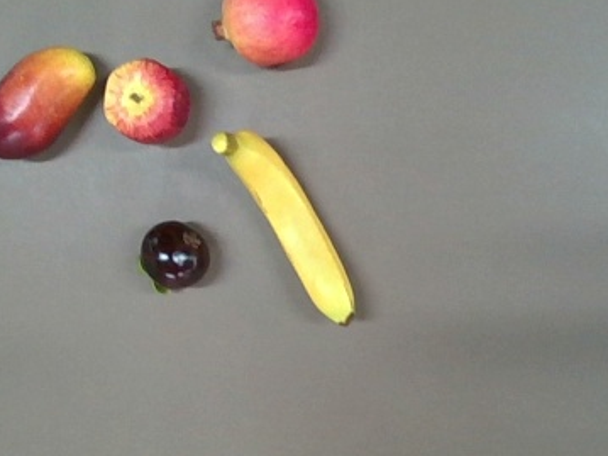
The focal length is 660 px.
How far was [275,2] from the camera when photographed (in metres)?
0.517

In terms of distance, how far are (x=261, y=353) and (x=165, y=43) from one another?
29.6cm

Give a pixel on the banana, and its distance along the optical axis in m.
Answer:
(288, 224), 0.550 m

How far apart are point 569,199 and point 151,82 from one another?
37.0 centimetres

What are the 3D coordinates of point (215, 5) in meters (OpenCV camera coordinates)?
(-0.079, -0.196, 0.589)

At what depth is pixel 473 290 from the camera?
588mm

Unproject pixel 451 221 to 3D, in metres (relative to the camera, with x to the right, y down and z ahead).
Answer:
(0.130, -0.006, 0.586)

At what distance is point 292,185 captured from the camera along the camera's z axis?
553 millimetres

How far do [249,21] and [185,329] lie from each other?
0.282 meters

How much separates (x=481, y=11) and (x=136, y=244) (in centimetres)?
37.0

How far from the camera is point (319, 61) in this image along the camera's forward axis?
1.922 ft

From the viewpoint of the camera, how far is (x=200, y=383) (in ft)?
2.016

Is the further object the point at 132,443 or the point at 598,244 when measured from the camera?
the point at 132,443

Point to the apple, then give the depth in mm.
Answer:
(146, 100), 538 mm

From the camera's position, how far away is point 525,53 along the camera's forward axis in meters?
0.571

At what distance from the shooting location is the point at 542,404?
590 millimetres

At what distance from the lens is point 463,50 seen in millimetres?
575

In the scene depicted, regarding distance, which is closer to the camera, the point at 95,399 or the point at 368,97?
the point at 368,97
